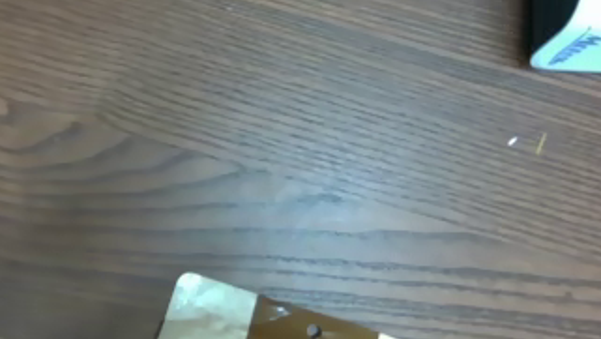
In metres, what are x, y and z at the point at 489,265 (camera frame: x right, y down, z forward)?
(0.102, 0.053, 0.350)

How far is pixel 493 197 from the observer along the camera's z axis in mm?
354

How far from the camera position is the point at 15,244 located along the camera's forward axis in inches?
11.97

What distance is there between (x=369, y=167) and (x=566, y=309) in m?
0.134

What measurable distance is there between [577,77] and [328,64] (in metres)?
0.141

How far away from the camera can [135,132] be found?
1.055ft

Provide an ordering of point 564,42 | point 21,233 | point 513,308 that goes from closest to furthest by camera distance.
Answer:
point 21,233, point 564,42, point 513,308

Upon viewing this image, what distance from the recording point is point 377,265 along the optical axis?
0.339 meters

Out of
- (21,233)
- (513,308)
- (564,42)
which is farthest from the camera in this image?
(513,308)

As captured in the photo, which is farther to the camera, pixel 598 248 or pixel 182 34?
pixel 598 248

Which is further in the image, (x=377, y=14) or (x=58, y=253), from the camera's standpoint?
(x=377, y=14)

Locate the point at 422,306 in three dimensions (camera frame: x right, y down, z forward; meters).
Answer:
(0.065, 0.075, 0.341)

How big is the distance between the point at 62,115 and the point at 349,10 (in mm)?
168

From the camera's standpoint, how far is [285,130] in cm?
33.7

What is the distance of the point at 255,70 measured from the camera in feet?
1.105

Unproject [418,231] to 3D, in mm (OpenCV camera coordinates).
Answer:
(63, 34, 345)

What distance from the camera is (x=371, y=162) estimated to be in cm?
34.4

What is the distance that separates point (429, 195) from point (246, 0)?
0.482ft

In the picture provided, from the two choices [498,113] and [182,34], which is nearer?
[182,34]

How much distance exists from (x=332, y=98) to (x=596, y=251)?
0.556 ft

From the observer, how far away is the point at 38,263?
0.305m

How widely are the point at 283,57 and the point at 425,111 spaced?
3.31 inches

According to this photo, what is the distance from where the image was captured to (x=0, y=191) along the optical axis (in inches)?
12.01
